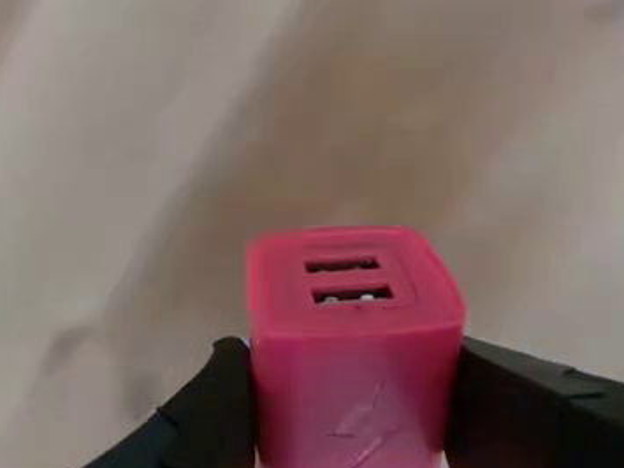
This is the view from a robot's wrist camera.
In camera coordinates, the pink charger at [354, 372] has a depth of eighty-four millimetres.
The distance between the lens and the surface at [153, 51] is one hundred twenty-one millimetres.
The camera sees the surface at [348, 171] at a depth of one hundred twenty-eight millimetres.
For the surface at [315, 372] versus the surface at [74, 141], the deeper object is the surface at [74, 141].
The z-distance from the camera to the surface at [394, 64] is one hundred twenty-six millimetres.
